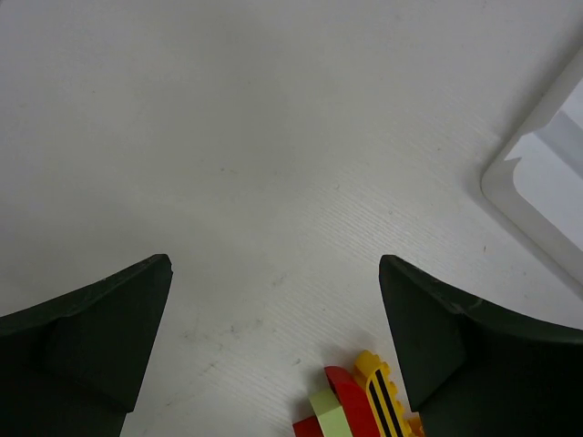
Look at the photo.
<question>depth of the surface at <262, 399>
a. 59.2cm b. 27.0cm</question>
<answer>b. 27.0cm</answer>
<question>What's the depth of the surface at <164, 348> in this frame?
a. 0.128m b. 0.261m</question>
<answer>b. 0.261m</answer>
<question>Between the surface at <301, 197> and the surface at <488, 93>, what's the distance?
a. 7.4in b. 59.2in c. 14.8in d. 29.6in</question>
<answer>a. 7.4in</answer>
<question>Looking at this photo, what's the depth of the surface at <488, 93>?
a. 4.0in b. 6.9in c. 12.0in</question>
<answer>c. 12.0in</answer>
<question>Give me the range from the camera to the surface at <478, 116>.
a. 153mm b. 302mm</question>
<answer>b. 302mm</answer>
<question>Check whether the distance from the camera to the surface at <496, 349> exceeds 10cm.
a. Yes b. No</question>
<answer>b. No</answer>
